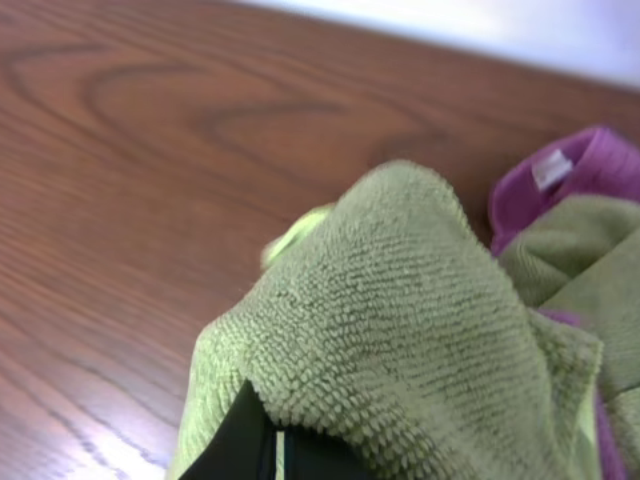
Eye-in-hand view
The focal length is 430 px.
Input: distance camera pixel <56, 179>
Use cm. Reply in plain English.
Output: Depth: 31.6 centimetres.
Input: Looking at this photo, what's the depth of pixel <195, 42> in cm? Reply in plain English.
Output: It's about 33.4 centimetres away.
Input: Of the two, pixel <0, 184> and pixel <578, 174>, which one is farther back? Reply in plain English.
Output: Pixel <0, 184> is further away.
Input: Depth estimate for pixel <16, 268>, please. Use cm. Reply in plain English.
Output: I'd say 30.2 centimetres.
Input: Distance of pixel <306, 442> from the lens in cm? Reply in plain English.
Output: Roughly 6.0 centimetres.
Input: How far does the camera sit from pixel <416, 120> in cm? Reply in plain English.
Output: 30.5 centimetres, roughly.
